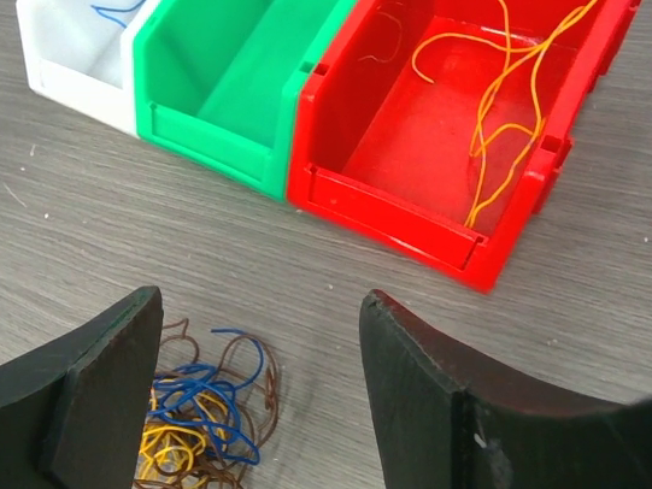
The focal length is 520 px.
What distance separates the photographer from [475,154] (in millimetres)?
316

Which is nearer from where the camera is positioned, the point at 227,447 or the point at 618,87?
the point at 227,447

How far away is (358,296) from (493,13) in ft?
0.64

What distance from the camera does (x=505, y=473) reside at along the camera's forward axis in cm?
6.3

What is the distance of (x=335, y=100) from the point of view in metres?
0.28

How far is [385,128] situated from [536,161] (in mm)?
124

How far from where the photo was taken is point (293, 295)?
1.018 ft

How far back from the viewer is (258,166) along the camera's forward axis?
0.982 ft

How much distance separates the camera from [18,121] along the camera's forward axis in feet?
1.36

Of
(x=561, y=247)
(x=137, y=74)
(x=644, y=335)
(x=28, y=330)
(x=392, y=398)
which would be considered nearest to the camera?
(x=392, y=398)

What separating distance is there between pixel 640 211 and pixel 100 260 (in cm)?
32.5

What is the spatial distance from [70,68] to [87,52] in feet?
0.07

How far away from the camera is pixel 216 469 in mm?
263

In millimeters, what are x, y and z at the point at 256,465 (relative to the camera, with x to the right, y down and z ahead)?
(-38, 120, 280)

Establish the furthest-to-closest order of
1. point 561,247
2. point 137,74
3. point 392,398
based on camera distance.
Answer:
point 137,74 → point 561,247 → point 392,398

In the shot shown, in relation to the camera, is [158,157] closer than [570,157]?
No

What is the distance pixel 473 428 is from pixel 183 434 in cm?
21.6

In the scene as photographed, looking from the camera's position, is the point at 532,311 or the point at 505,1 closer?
the point at 532,311

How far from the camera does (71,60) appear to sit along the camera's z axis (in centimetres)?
39.3

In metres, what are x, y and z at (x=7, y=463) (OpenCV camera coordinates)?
(-0.038, 0.026, 0.059)

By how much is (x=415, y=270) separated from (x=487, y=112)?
0.354 feet

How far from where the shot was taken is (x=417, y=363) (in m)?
0.10

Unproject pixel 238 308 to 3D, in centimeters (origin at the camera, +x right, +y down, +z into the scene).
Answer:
(-5.4, 3.9, 31.4)
